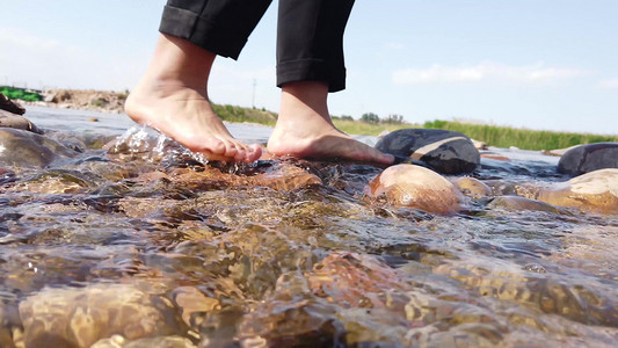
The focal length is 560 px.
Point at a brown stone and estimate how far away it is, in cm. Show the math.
Location: (262, 179)
Edges: (169, 176), (319, 178)
Size in pixels = sqrt((319 - 169)^2 + (178 - 176)^2) = 150 px
True size: about 20.3 cm
Distance from the camera = focal length * true size / size in pixels = 560 * 20.3 / 150 = 75.8 cm
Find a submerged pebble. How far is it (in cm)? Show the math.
Location: (416, 189)
Edges: (372, 180), (460, 200)
Size in pixels = sqrt((460 - 372)^2 + (200 - 180)^2) = 90 px
True size: about 11.8 cm
Distance from the camera = focal length * true size / size in pixels = 560 * 11.8 / 90 = 73.4 cm
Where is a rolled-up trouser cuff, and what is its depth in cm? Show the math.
Location: (202, 31)
Edges: (162, 15), (241, 49)
Size in pixels = sqrt((241 - 162)^2 + (49 - 15)^2) = 86 px
True size: about 13.2 cm
Distance from the camera = focal length * true size / size in pixels = 560 * 13.2 / 86 = 86.0 cm
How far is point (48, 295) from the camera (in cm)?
42.5
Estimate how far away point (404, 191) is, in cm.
72.7
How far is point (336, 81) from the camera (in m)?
1.063
